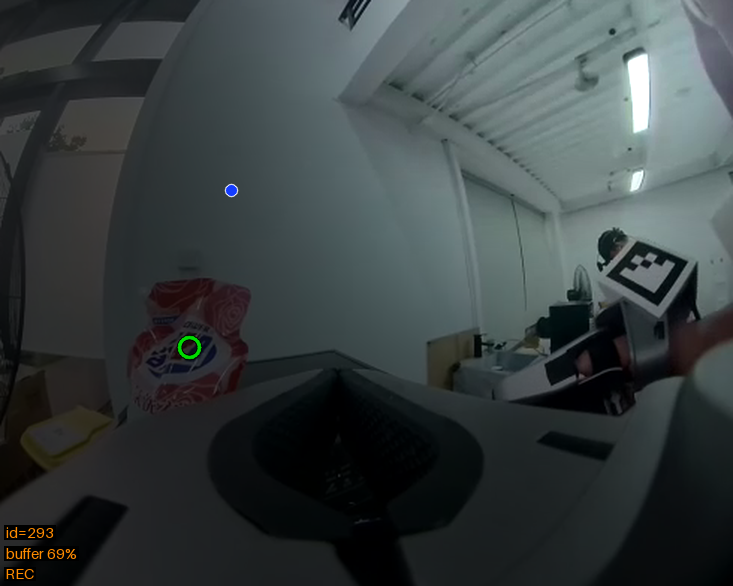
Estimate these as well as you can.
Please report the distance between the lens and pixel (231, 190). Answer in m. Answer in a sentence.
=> The camera is separated from pixel (231, 190) by 0.936 metres.
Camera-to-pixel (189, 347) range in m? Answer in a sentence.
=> From the look of it, pixel (189, 347) is 0.287 metres from the camera.
